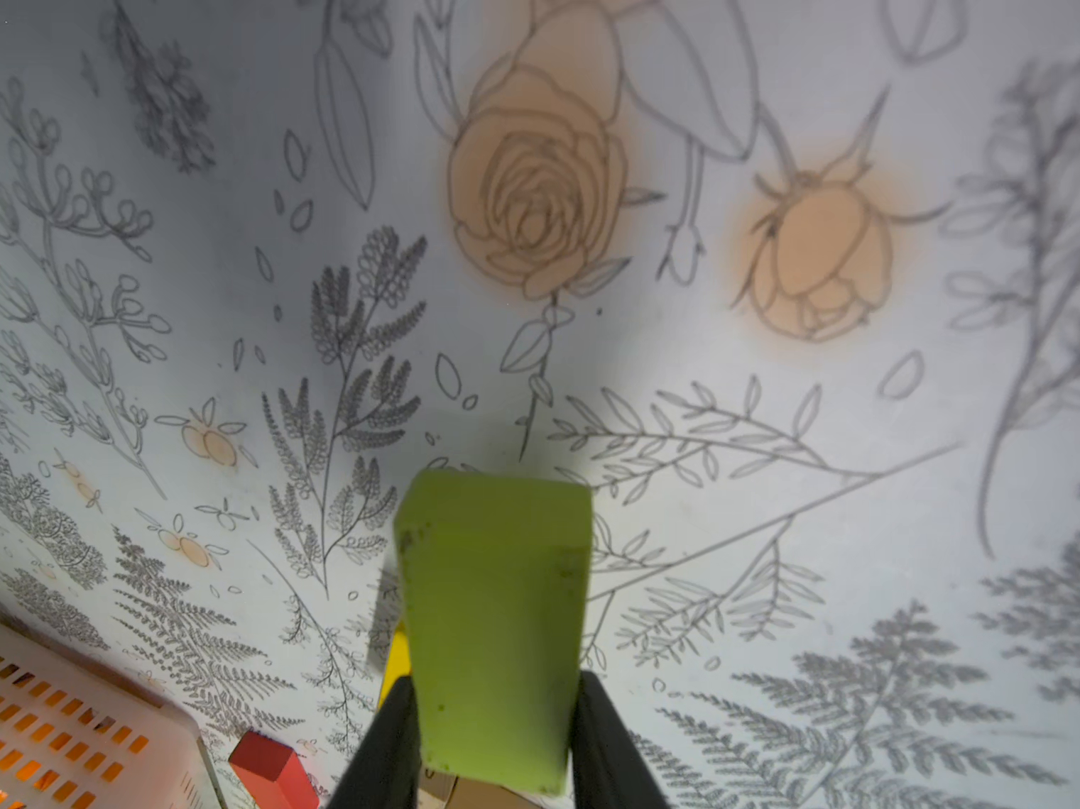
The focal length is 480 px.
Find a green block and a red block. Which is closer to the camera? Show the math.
Green block: at (522, 619), depth ≈ 7.2 cm
Red block: at (263, 761), depth ≈ 24.1 cm
Compare the depths: 7.2 < 24.1
Answer: green block
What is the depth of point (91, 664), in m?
0.287
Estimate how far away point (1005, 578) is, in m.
0.080
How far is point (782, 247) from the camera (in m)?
0.066
